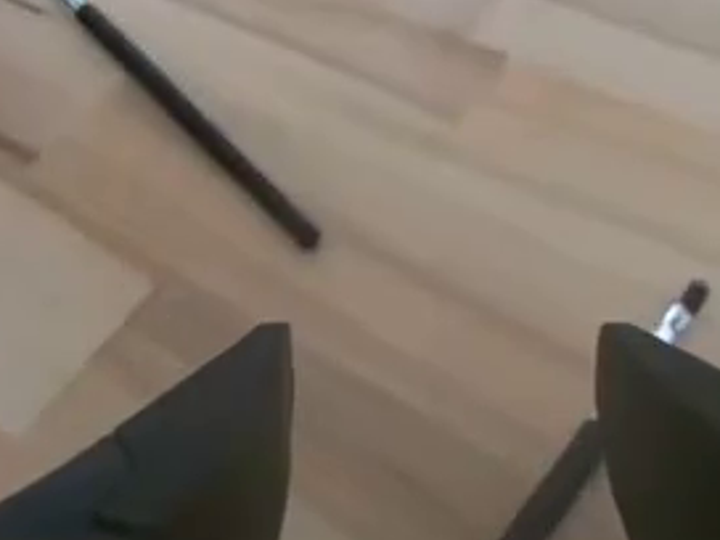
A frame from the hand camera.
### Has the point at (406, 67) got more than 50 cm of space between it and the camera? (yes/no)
No

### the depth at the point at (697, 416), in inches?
About 3.2 in

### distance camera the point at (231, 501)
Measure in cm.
About 7.5 cm

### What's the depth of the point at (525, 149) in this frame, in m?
About 0.185 m

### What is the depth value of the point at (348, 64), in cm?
About 20.4 cm

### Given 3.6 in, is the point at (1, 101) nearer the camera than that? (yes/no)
No

